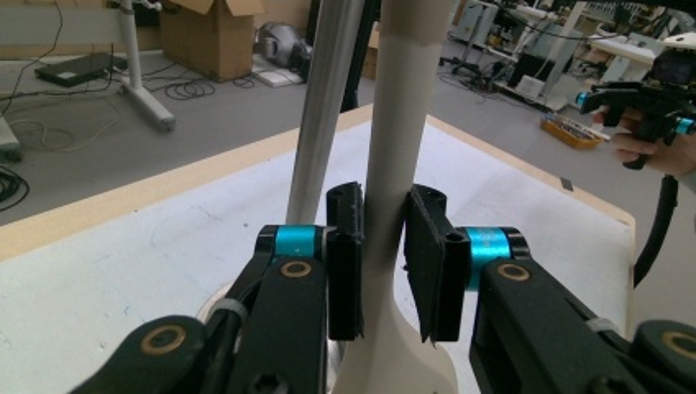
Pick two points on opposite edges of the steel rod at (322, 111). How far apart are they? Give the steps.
True span ≈ 1.7 cm
Endpoints: (304, 107), (337, 115)
Apparent span = √((337 - 304)² + (115 - 107)²) = 34 px
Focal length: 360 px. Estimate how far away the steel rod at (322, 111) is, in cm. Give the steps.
Depth = focal length · true span / apparent span = 360 · 1.7 / 34 = 18.0 cm
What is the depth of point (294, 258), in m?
0.071
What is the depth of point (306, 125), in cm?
18.6
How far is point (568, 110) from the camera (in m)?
3.493
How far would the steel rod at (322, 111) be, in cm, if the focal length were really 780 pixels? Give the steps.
Depth = focal length · true span / apparent span = 780 · 1.7 / 34 = 39.0 cm
